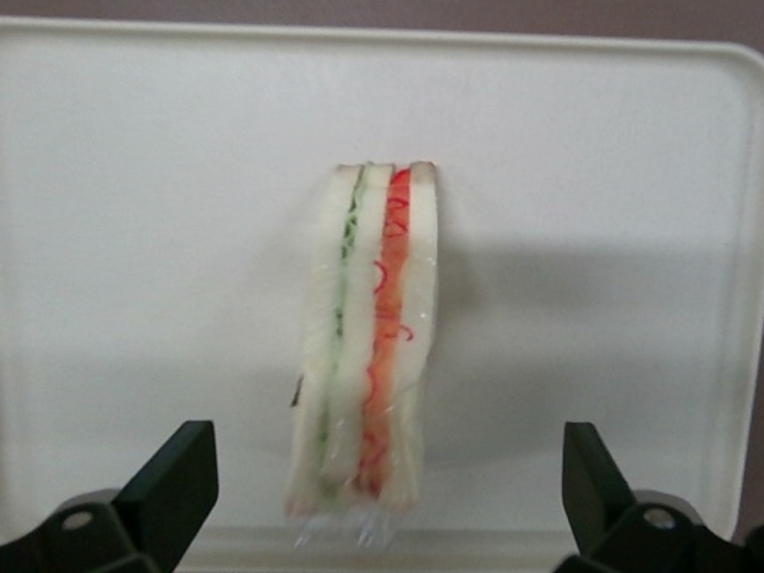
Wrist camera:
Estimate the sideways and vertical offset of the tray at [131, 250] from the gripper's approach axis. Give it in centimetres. Left: 13.1cm, up: 3.0cm
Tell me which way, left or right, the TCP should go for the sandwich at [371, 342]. Left
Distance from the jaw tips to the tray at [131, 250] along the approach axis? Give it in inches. About 4.7in
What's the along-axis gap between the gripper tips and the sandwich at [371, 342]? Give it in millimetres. About 52mm
